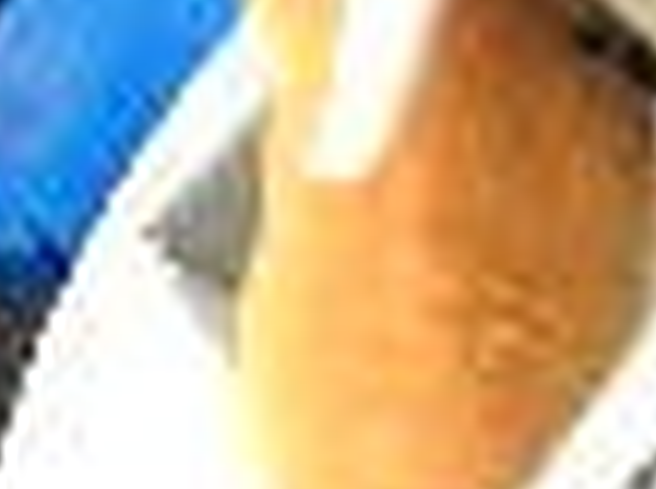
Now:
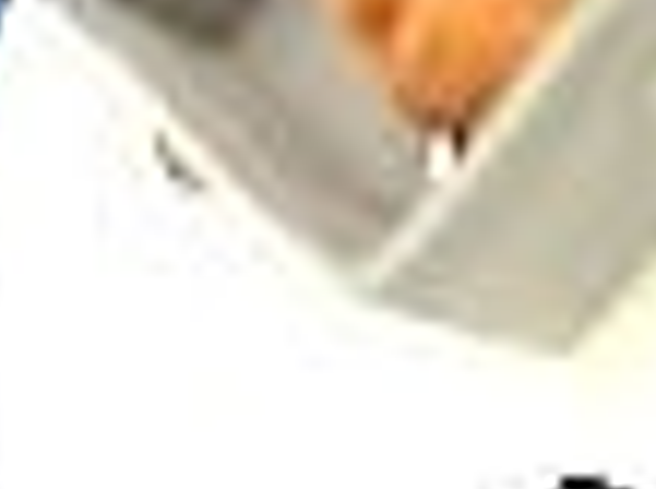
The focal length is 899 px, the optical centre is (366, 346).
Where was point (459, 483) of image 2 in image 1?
out of view
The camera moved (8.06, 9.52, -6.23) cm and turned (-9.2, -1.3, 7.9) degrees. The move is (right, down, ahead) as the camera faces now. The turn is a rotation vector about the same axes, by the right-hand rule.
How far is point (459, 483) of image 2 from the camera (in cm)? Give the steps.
Match in image 1: out of view, so can't triangulate
Depth by eye: about 36.2 cm
